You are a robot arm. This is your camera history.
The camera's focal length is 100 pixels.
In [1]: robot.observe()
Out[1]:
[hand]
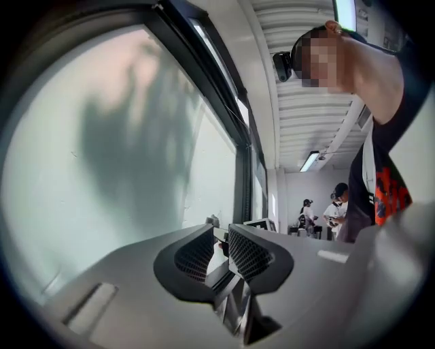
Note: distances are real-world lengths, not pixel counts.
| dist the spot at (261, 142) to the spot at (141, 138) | 233 cm |
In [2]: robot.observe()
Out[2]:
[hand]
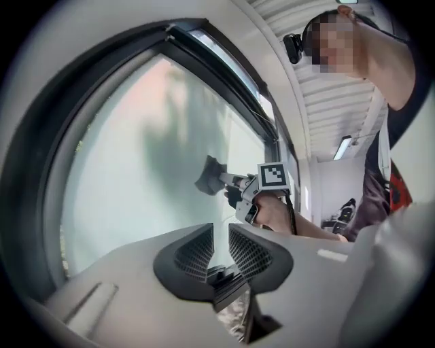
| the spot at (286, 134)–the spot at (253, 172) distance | 197 cm |
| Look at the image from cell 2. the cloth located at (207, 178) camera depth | 33 cm |
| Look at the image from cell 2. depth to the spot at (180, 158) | 27 cm |
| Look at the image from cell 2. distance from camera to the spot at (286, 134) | 186 cm |
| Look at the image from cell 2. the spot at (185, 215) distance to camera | 26 cm |
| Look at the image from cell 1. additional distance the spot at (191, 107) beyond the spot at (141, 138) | 14 cm |
